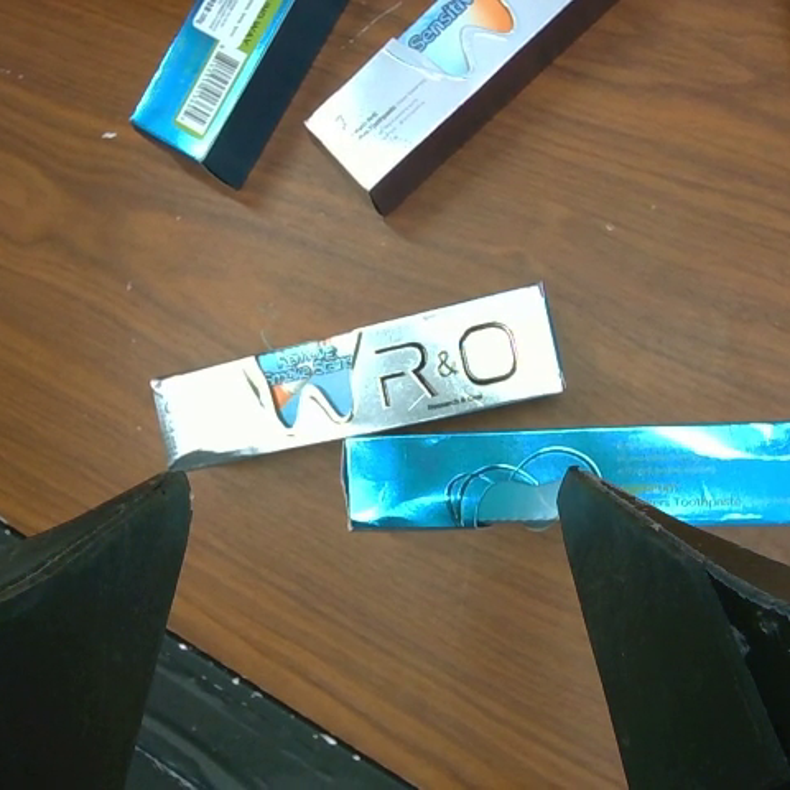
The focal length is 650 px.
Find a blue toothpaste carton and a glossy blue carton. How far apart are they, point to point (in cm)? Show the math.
Blue toothpaste carton: at (239, 58), depth ~ 30.3 cm
Glossy blue carton: at (744, 473), depth ~ 24.2 cm
Gap across the image ~ 27.8 cm
Depth gap = 30.3 - 24.2 = 6.1 cm
Total distance = sqrt(gap across the image**2 + depth gap**2) = sqrt(27.8**2 + 6.1**2) = 28.5 cm
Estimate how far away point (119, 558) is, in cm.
11.1
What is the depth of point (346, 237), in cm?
33.0
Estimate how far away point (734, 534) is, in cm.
28.6
